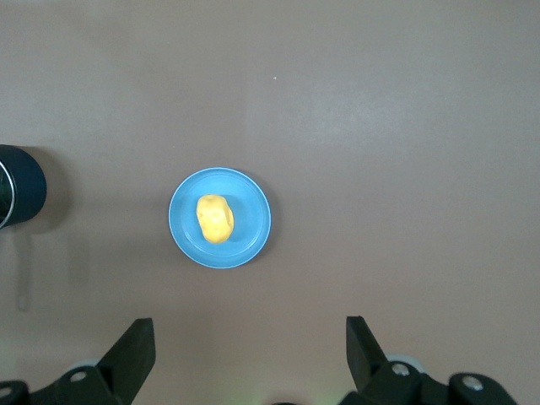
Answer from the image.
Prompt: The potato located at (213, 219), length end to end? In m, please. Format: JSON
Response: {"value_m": 0.093}

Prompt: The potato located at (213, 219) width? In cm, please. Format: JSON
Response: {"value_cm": 6.2}

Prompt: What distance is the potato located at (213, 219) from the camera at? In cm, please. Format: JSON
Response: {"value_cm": 59.6}

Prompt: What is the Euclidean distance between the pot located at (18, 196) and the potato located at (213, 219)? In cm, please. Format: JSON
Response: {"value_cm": 35.0}

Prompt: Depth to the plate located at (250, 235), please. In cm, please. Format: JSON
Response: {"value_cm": 64.3}

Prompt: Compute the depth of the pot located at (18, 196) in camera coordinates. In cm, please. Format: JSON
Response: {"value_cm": 57.9}

